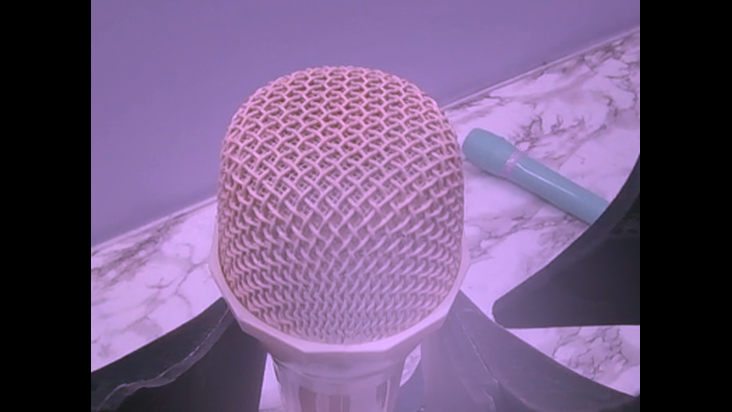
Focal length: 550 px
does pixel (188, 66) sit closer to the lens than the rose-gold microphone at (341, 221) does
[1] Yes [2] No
[2] No
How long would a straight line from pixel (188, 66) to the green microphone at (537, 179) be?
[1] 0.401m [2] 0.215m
[1] 0.401m
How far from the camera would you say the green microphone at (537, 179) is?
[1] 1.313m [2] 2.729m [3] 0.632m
[3] 0.632m
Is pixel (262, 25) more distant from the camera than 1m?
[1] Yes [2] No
[2] No
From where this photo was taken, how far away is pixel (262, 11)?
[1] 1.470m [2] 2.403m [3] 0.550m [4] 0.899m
[3] 0.550m
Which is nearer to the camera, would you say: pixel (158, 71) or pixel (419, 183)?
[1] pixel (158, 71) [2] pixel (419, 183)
[2] pixel (419, 183)
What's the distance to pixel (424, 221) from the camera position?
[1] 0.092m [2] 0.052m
[1] 0.092m
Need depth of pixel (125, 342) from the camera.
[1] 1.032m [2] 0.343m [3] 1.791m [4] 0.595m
[4] 0.595m
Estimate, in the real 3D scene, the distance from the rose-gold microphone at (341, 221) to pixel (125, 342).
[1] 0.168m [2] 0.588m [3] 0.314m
[2] 0.588m
